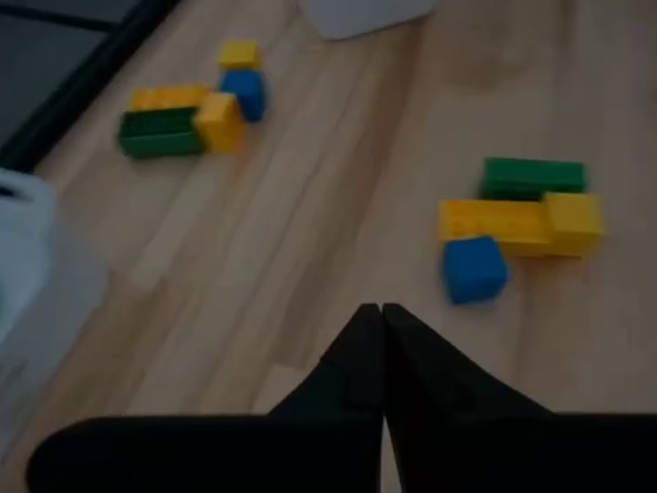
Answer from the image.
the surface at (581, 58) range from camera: 0.380 m
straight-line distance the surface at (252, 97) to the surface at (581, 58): 0.287 m
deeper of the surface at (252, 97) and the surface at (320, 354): the surface at (252, 97)
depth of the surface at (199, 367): 0.269 m
